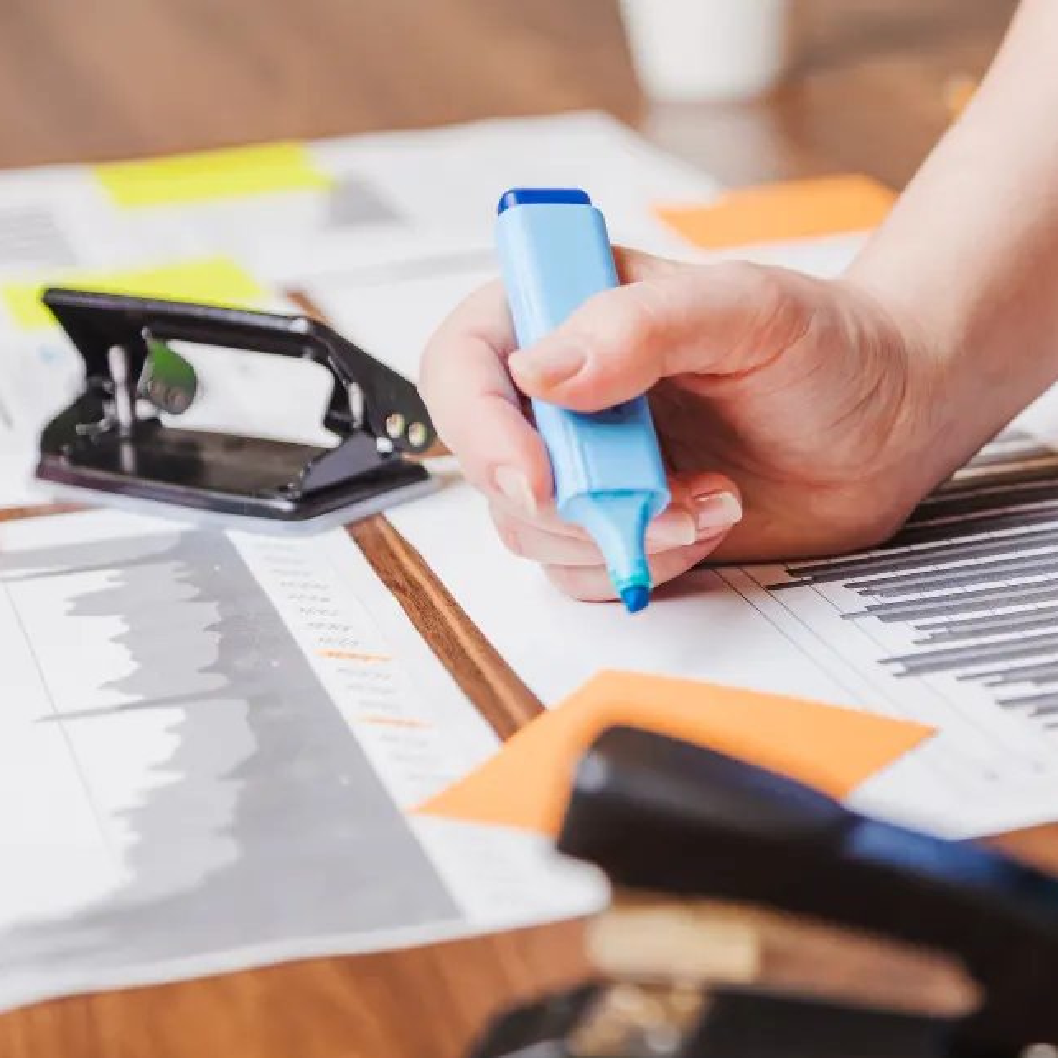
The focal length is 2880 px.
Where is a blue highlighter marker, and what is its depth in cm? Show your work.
Position in the image: (582, 442)
Edges: (533, 188), (638, 610)
Apparent span = √((638 - 533)² + (610 - 188)²) = 435 px
True span ≈ 10.4 cm
Depth = focal length × true span / apparent span = 2880 × 10.4 / 435 = 68.9 cm
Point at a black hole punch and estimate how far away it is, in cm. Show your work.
Position in the image: (221, 463)
Edges: (79, 391), (429, 473)
Apparent span = √((429 - 79)² + (473 - 391)²) = 359 px
True span ≈ 9.9 cm
Depth = focal length × true span / apparent span = 2880 × 9.9 / 359 = 79.4 cm
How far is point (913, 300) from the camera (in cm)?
77.7
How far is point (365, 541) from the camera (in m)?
0.764
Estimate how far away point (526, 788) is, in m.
0.631
